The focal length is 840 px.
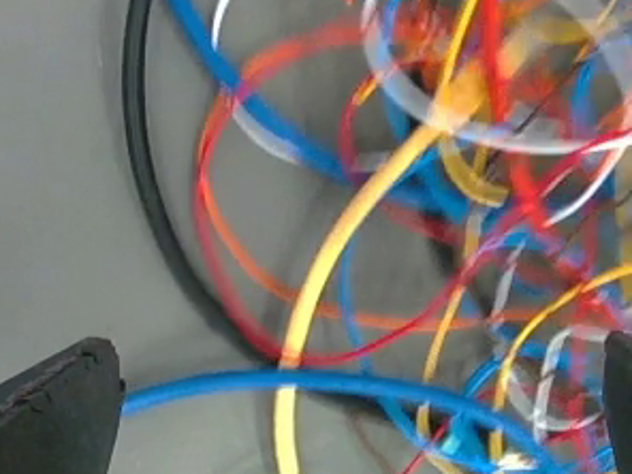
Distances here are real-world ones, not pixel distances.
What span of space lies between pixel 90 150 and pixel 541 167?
137 mm

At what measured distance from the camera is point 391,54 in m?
0.250

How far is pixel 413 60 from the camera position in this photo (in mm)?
252

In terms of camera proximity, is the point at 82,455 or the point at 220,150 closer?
the point at 82,455

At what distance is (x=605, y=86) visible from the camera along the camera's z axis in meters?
0.266

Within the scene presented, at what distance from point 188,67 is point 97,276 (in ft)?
0.221

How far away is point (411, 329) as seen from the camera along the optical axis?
273 millimetres

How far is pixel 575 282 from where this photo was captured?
0.275 metres

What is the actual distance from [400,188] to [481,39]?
0.169ft

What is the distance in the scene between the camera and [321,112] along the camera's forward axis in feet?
0.855

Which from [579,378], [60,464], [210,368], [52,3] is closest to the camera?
[60,464]

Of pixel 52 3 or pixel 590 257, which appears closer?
pixel 52 3

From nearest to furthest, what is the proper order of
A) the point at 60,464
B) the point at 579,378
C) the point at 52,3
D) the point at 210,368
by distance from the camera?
the point at 60,464
the point at 52,3
the point at 210,368
the point at 579,378

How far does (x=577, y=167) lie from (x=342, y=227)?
8.0 cm

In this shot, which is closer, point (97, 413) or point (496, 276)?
point (97, 413)

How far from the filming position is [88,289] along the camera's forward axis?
248mm

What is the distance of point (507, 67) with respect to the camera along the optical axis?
255mm

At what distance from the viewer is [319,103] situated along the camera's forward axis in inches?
10.25

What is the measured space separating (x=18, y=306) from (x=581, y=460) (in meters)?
0.195

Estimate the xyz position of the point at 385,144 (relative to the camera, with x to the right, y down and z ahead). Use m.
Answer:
(0.022, -0.029, 0.264)

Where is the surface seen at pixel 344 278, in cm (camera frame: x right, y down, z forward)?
(0.9, 1.3, 26.5)

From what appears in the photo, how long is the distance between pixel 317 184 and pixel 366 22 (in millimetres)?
52

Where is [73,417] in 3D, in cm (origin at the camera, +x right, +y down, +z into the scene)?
(-3.7, 2.8, 12.8)
